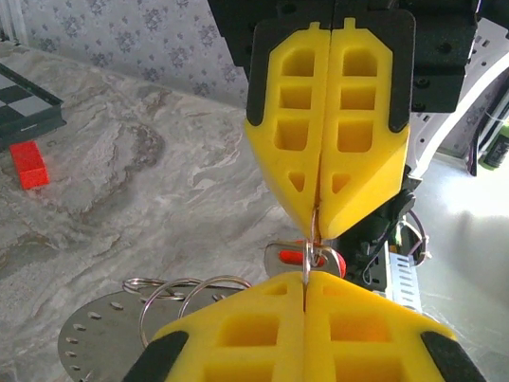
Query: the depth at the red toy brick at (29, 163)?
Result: 18.7 in
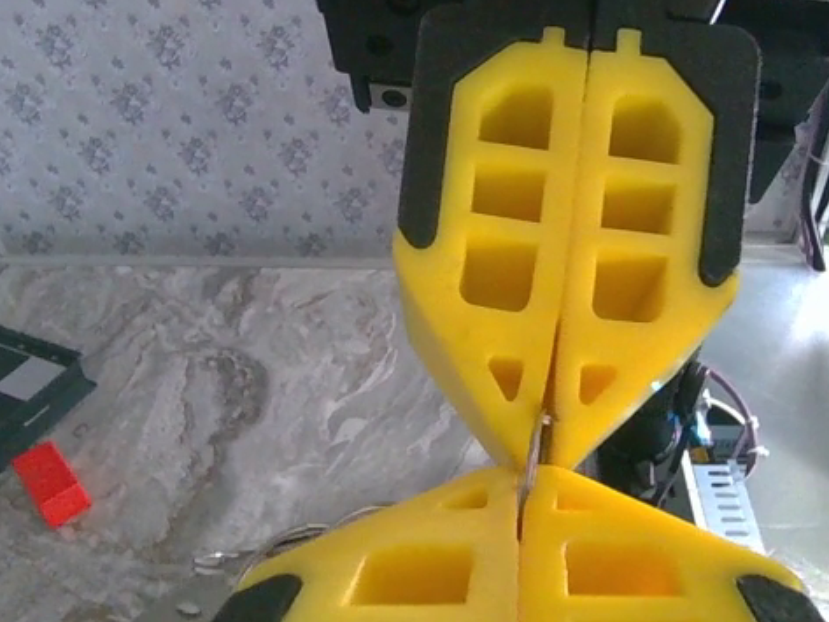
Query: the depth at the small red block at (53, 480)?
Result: 20.5 in
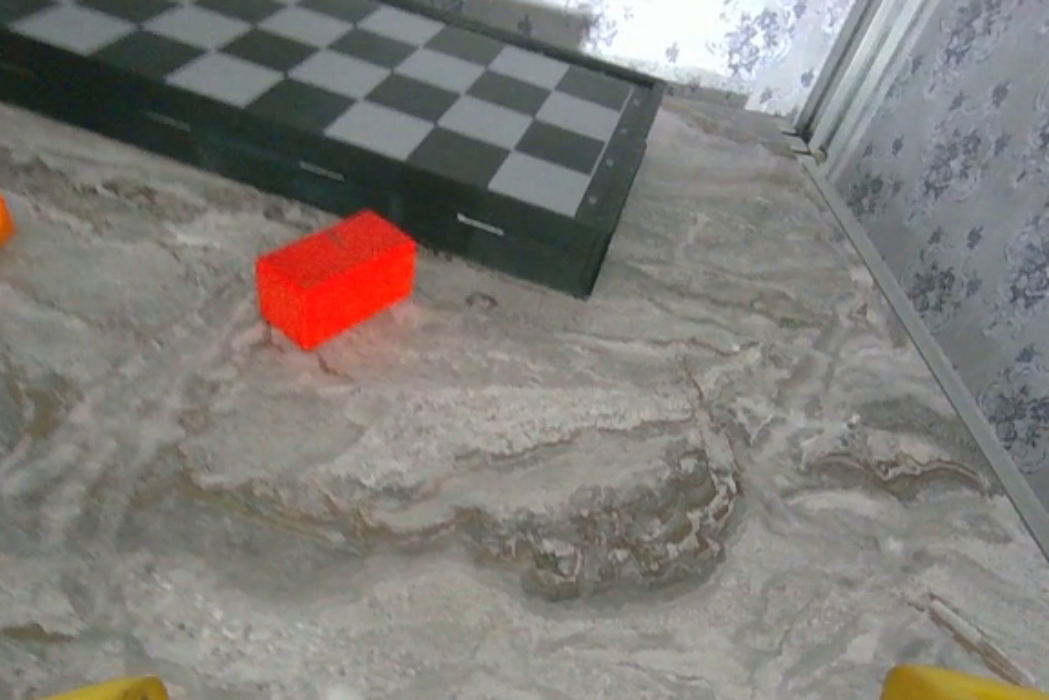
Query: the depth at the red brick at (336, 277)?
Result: 10.9 in
